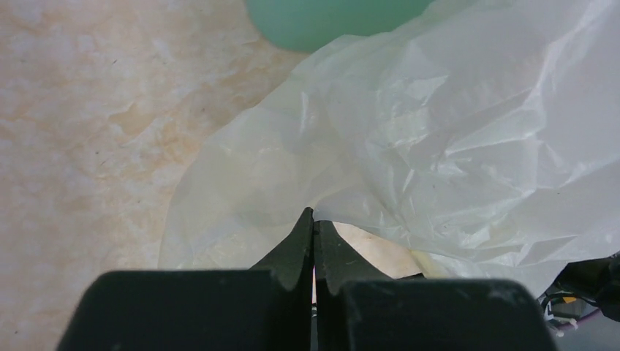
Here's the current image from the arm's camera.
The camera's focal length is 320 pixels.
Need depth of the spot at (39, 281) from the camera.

Looks like 12.1 inches.

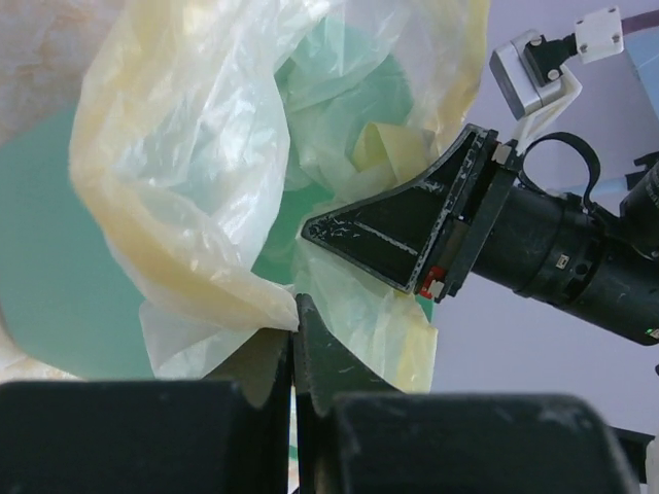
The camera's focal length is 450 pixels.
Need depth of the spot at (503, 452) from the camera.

Looks like 1.2 inches.

